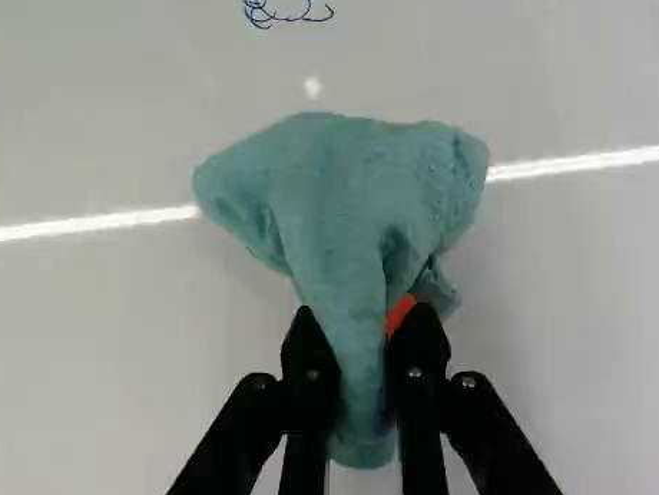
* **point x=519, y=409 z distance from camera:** 182 millimeters
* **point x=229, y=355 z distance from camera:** 213 millimeters
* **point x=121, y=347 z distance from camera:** 224 millimeters
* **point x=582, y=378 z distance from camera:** 181 millimeters
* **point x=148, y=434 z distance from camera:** 208 millimeters
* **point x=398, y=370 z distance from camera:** 115 millimeters
